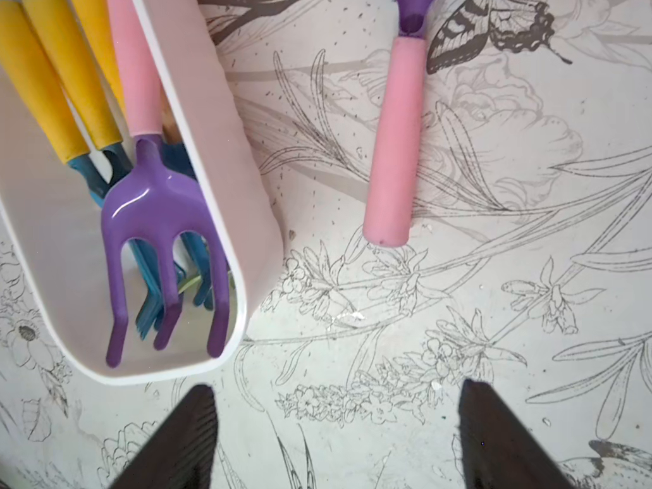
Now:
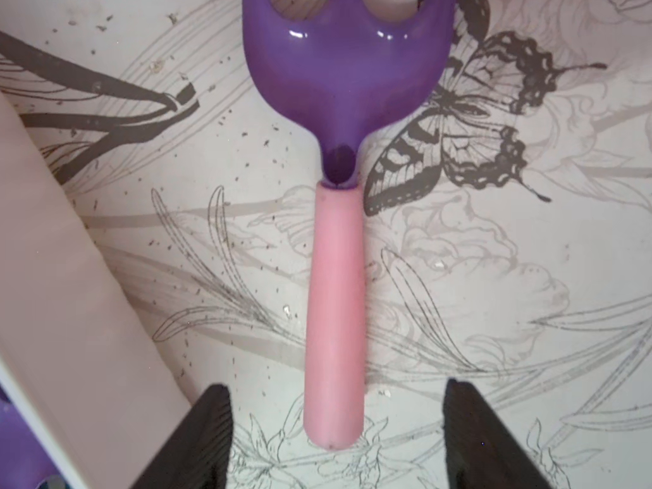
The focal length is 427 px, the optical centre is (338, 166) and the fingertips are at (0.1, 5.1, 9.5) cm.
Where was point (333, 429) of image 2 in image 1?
[385, 229]
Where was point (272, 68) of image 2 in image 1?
out of view
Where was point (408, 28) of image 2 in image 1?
out of view
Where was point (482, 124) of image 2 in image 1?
[521, 0]
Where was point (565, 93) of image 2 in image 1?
out of view
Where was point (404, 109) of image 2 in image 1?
out of view
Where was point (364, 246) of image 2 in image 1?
[423, 99]
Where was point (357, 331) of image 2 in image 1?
[411, 153]
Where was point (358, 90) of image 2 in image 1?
out of view
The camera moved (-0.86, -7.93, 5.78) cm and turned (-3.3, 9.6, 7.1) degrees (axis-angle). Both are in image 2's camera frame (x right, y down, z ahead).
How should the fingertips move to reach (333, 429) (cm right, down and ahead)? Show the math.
Match in image 1: (385, 229)
Lens distortion: small
Without the rotation = (385, 229) rotated by (3.3, -9.6, -7.1) degrees = (319, 202)
Disparity in y = 202 - 429 = -227 px
Pixels from centre = 202 - 166 = 36 px
Depth = (focal length * move down - pixels from centre * move ahead) / disparity = (427 * (-7.93) - 36 * 5.78) / (-227) = (-3386.11 - 208.08) / (-227) = -3594.19 / (-227) = 15.8 cm
Right of the camera ≈ -0.2 cm
Down from the camera ≈ 9.0 cm
Offset = (right, down, depth) - fingertips = (-0.2, 9.0, 15.8) - (0.1, 5.1, 9.5) = (-0.3, 3.9, 6.3) cm
Between the fingers? no
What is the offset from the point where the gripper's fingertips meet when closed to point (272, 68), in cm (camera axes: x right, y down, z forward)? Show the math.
Match in image 1: out of view, so can't triangulate
Estimated depth ≈ 14.4 cm
Right of the camera ≈ -2.2 cm
Down from the camera ≈ -3.1 cm
Offset = (right, down, depth) - fingertips = (-2.2, -3.1, 14.4) - (0.1, 5.1, 9.5) = (-2.3, -8.2, 4.9) cm
Between the fingers? no
